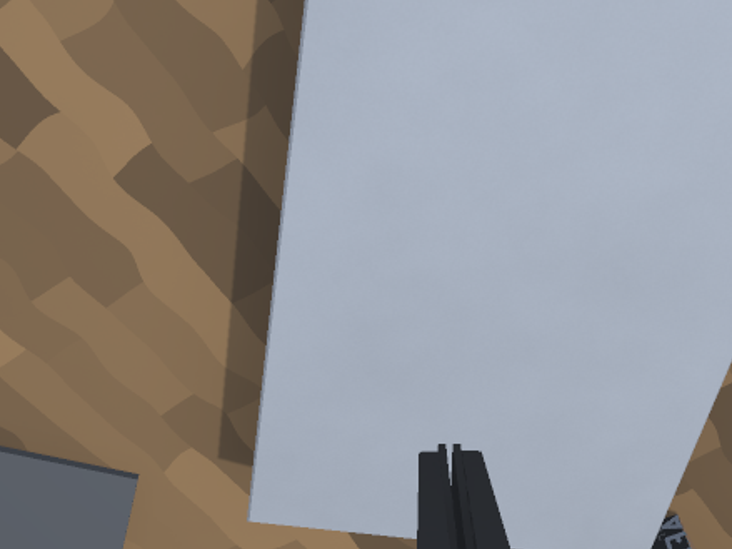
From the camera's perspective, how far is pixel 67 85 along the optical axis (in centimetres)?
23.7

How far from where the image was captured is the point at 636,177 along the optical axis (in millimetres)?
223

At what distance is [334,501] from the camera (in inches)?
11.16

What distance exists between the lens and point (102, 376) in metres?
0.288

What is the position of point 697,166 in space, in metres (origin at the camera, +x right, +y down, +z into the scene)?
(0.080, -0.026, 0.221)

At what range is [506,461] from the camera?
0.899 ft

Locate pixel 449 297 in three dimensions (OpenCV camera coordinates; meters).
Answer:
(0.022, 0.006, 0.243)

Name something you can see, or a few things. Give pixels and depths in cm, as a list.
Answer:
- box [552, 157]: 22.1 cm

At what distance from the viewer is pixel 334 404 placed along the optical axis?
0.263 meters

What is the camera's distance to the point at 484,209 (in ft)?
0.749

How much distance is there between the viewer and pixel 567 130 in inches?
8.53
